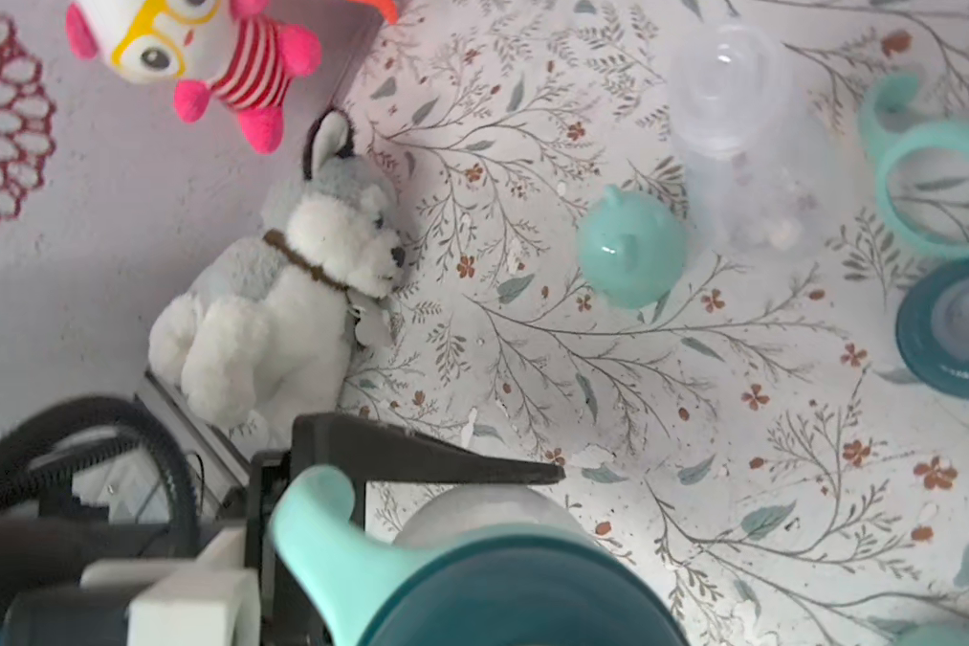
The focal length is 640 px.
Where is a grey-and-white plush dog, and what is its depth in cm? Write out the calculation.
Position in the image: (253, 340)
Opposite edges: (201, 417), (390, 184)
Size in the image = sqrt((390 - 201)^2 + (417 - 184)^2) = 300 px
Physical size ≈ 22.0 cm
Depth = focal length * physical size / size in the image = 640 * 22.0 / 300 = 46.9 cm
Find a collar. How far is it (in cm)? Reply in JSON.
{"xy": [273, 235], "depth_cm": 50.4}
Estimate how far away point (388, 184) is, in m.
0.525
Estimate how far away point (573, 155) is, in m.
0.480
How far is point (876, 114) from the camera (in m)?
0.352
